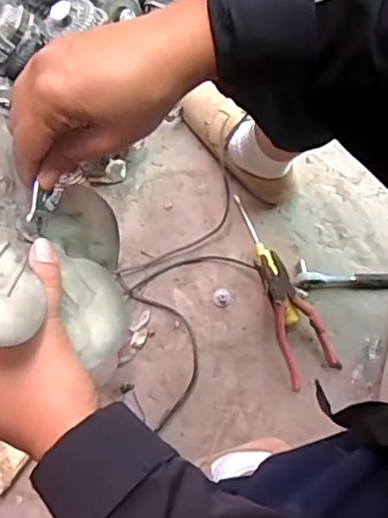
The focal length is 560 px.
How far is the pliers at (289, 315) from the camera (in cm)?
81.3
